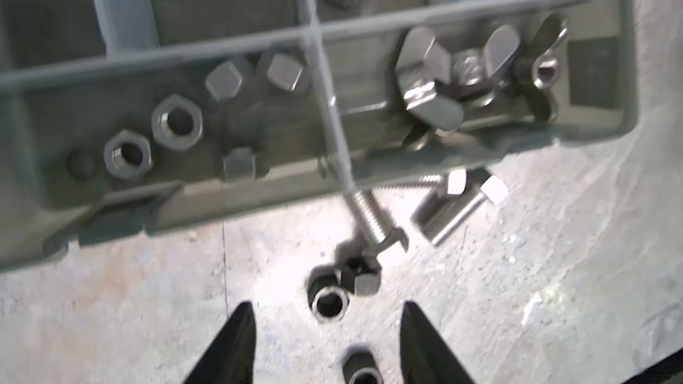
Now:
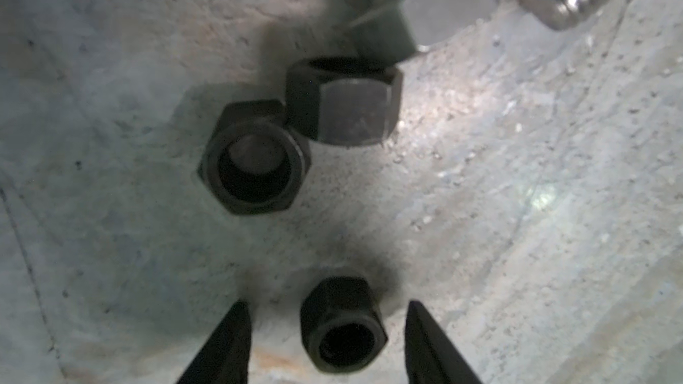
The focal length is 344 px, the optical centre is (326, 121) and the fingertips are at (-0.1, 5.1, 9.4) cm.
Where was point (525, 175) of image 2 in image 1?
[439, 299]
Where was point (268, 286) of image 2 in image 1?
[328, 358]
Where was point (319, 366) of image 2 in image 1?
out of view
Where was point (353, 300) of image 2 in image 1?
[367, 364]
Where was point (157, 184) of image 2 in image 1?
[286, 310]
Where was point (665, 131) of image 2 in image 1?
[498, 276]
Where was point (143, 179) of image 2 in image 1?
[281, 309]
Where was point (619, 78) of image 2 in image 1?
[471, 256]
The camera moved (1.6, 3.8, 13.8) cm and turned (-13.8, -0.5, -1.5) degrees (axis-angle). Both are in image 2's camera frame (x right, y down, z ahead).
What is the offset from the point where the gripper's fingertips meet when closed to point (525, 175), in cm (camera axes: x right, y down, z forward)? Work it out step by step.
Same point in image 1: (439, 299)
Lens distortion: small
With the camera's turn undone = (439, 299) rotated by (13.8, 0.5, 1.5) degrees = (429, 207)
Disparity in x = 429 - 525 = -96 px
Pixels from centre = 429 - 326 = 103 px
Depth = (focal length · move right - pixels from centre · move ahead) / disparity = (344 · 1.6 - 103 · 13.8) / (-96) = (550.4 - 1421.4) / (-96) = -871 / (-96) = 9.1 cm
Right of the camera = (x - centre x) · depth / focal length = (525 - 326) · 9.1 / 344 = 5.3 cm
Down from the camera = (y - centre y) · depth / focal length = (175 - 121) · 9.1 / 344 = 1.4 cm
From the fingertips = (right, down, depth) - fingertips = (5.3, 1.4, 9.1) - (-0.1, 5.1, 9.4) = (5.4, -3.7, -0.3) cm
Would closing now pinch that exact spot? no
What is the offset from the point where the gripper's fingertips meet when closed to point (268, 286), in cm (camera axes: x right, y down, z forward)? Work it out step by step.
Same point in image 1: (328, 358)
Lens distortion: small
With the camera's turn undone = (328, 358) rotated by (13.8, 0.5, 1.5) degrees = (326, 251)
Disparity in x = 326 - 268 = 58 px
Pixels from centre = 326 - 326 = 0 px
Depth = (focal length · move right - pixels from centre · move ahead) / disparity = (344 · 1.6 - 0 · 13.8) / 58 = (550.4 - 0) / 58 = 550.4 / 58 = 9.5 cm
Right of the camera ≈ -1.6 cm
Down from the camera ≈ 4.3 cm
From the fingertips = (right, down, depth) - fingertips = (-1.6, 4.3, 9.5) - (-0.1, 5.1, 9.4) = (-1.5, -0.8, 0.1) cm
Would closing now pinch that exact spot? yes
